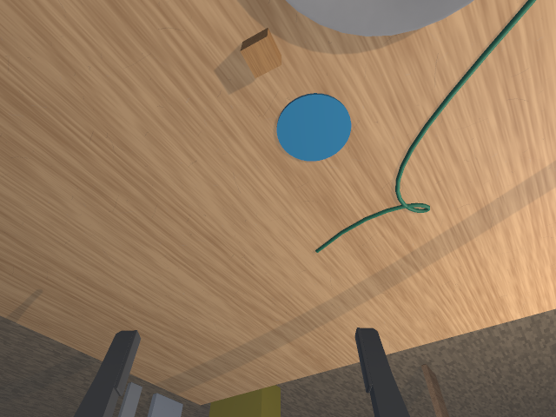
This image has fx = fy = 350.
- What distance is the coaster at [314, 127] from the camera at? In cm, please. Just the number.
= 41.9
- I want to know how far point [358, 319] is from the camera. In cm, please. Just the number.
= 71.6
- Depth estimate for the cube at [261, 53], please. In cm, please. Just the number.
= 33.7
